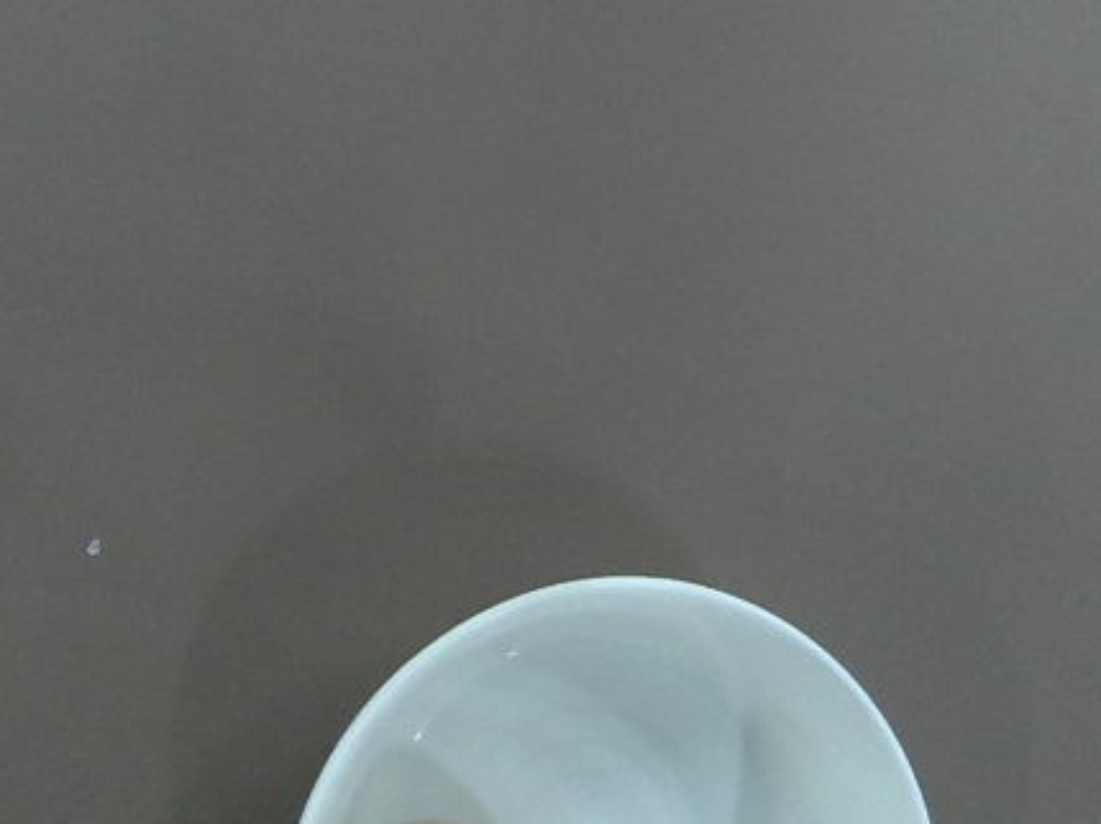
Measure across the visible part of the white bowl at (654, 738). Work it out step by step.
True size ≈ 10.2 cm
Edge pixels: (339, 742), (897, 742)
Size in the image = 897 − 339 = 558 px
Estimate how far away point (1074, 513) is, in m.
0.284
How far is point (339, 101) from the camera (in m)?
0.272
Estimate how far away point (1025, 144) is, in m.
0.297
